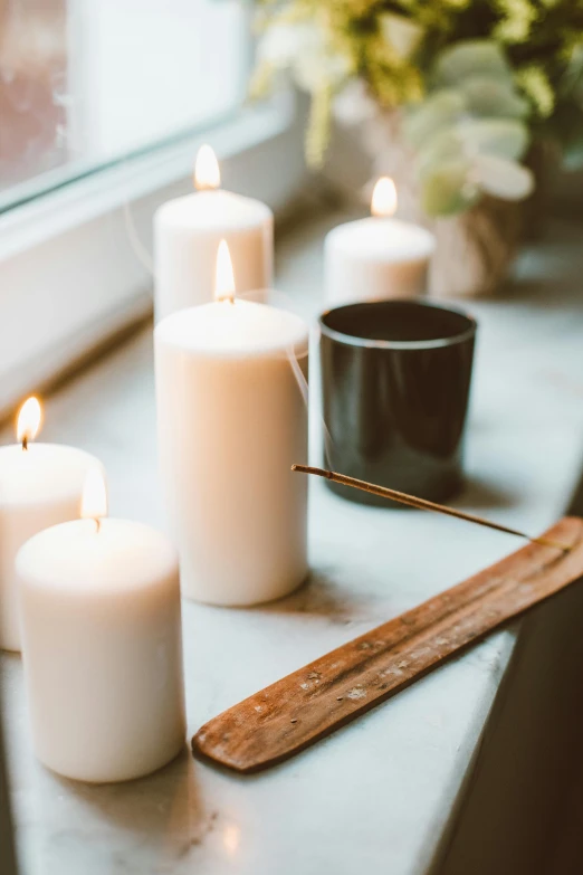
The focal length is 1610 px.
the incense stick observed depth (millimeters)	667
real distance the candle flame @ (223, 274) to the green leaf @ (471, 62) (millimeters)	400
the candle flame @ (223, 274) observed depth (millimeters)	726
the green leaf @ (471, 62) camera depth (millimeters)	1054
